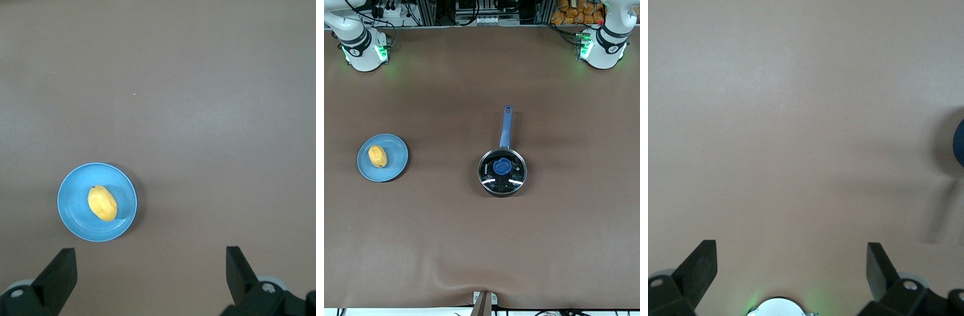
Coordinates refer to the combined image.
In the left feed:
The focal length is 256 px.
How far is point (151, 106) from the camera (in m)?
0.629
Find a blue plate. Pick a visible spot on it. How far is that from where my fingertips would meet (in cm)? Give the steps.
Where the fingertips would meet: pixel (151, 251), depth: about 16.4 cm
Blue plate: pixel (71, 210), depth: about 64.1 cm
Forward = object depth - fingertip depth = 64.1 - 16.4 = 47.7 cm
Right of the fingertips: about -23.3 cm
Down from the fingertips: about 7.1 cm
Distance = sqrt(forward^2 + right^2 + down^2) = sqrt(47.7^2 + (-23.3)^2 + 7.1^2) = 53.6 cm
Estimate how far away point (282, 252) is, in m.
0.642
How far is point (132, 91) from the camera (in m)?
0.629
